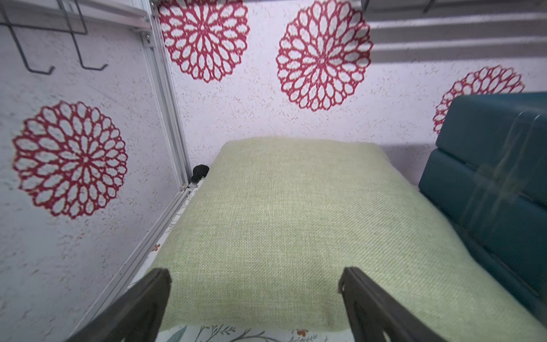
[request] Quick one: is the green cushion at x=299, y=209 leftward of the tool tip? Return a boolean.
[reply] False
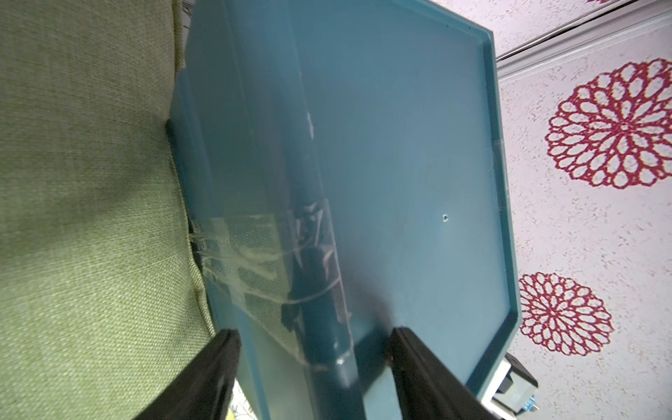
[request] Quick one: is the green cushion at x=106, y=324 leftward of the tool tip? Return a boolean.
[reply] True
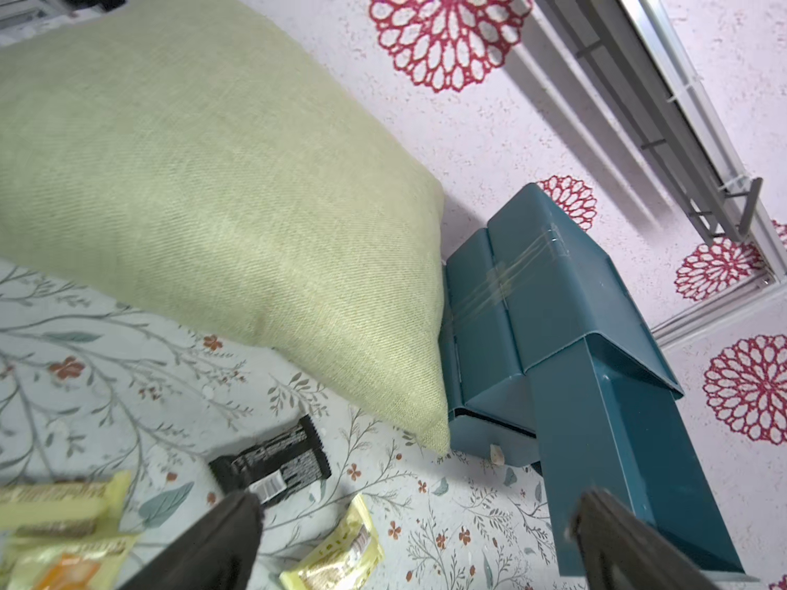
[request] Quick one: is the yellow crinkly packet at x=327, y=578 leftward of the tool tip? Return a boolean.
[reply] True
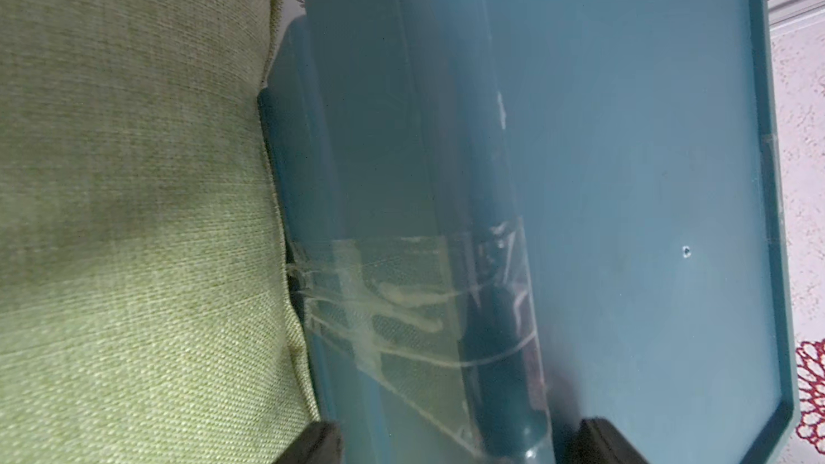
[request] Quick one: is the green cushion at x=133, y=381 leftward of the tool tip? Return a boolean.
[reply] True
